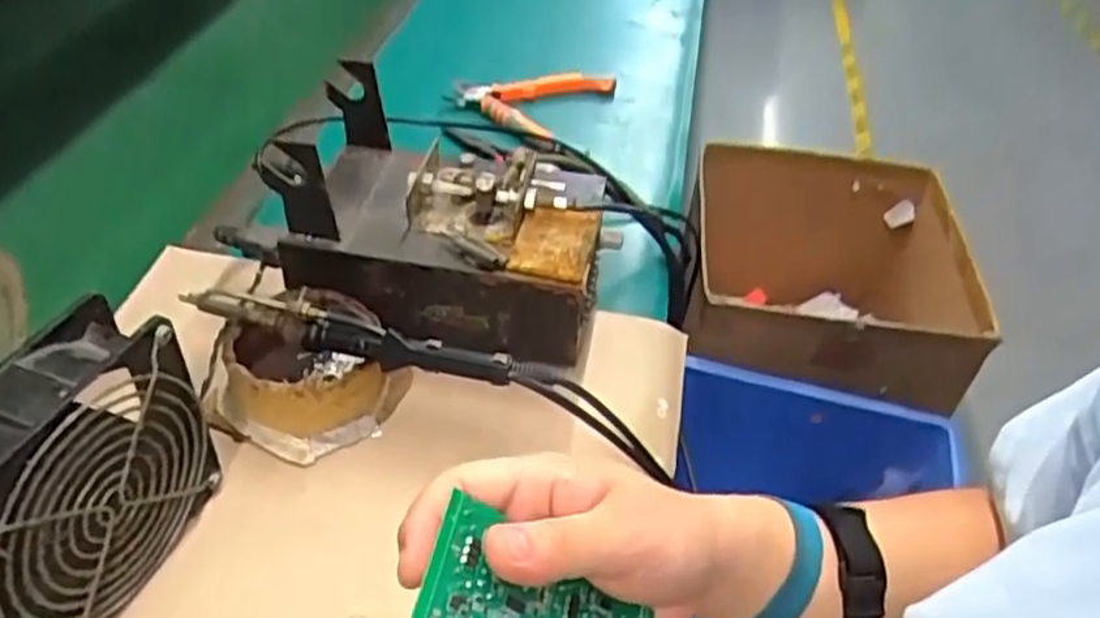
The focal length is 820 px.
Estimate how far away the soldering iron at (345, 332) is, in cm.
44.0
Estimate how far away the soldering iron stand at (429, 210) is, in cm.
51.0
